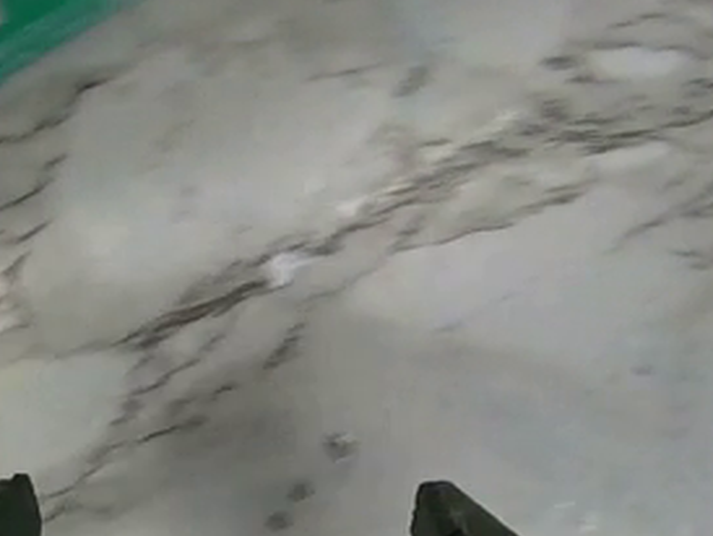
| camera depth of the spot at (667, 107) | 21 cm |
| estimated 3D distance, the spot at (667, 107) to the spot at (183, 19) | 10 cm |
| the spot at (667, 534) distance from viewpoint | 21 cm |
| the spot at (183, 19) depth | 20 cm |
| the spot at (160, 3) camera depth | 20 cm |
